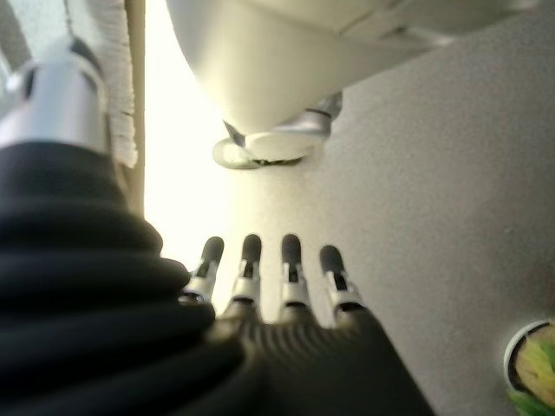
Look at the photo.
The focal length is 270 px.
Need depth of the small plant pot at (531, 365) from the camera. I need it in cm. 53.4
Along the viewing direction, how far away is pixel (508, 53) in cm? 58.4
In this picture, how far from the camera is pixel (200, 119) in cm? 56.9
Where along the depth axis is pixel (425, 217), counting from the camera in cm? 59.4
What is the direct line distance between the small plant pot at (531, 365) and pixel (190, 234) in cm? 70.7
